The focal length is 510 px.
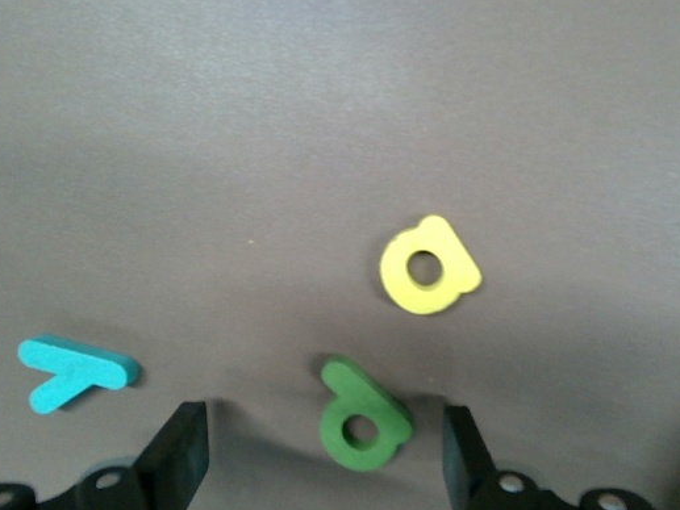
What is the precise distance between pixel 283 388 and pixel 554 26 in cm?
13.4

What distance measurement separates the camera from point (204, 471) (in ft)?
0.513

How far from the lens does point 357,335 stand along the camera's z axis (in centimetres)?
15.6

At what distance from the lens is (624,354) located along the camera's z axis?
0.148 metres

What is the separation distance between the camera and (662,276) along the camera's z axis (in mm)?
144

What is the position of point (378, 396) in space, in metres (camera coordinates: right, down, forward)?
(0.011, 0.042, 0.152)

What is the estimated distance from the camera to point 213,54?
15.1cm

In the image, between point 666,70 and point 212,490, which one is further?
point 212,490

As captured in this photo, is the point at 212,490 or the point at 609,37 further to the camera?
the point at 212,490

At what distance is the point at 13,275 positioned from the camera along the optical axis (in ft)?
0.542

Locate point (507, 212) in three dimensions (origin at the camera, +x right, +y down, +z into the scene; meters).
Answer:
(0.049, -0.013, 0.147)

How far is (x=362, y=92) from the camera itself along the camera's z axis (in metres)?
0.148

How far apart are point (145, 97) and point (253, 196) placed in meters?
0.044

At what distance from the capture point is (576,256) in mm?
147

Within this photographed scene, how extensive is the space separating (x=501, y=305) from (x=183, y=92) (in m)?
0.115

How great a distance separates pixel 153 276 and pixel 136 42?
7.1 cm

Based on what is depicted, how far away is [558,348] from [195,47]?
0.463ft

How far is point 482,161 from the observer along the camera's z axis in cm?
14.6

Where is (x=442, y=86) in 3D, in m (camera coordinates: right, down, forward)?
(0.030, -0.049, 0.145)

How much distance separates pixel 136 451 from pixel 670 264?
174mm
